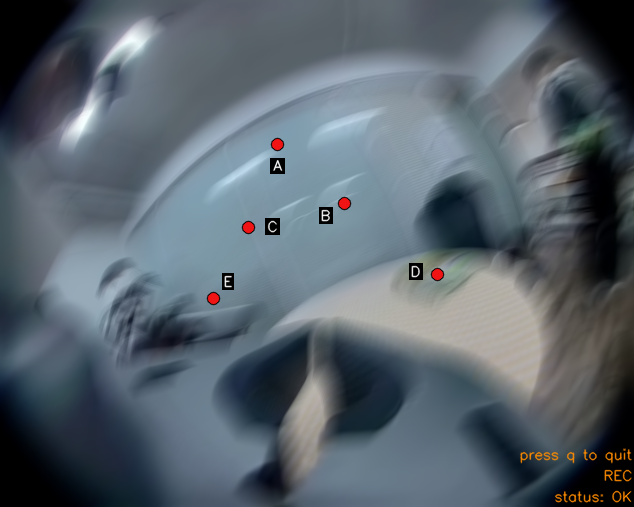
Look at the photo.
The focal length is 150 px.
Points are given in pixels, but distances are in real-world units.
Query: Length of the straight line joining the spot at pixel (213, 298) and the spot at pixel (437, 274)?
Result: 1.672 metres
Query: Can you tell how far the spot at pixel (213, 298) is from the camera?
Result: 1.253 metres
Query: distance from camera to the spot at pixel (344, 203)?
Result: 1.088 metres
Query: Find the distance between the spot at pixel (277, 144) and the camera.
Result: 1.099 metres
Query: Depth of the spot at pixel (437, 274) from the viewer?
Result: 0.392 metres
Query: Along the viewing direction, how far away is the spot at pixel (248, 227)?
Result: 1.167 metres
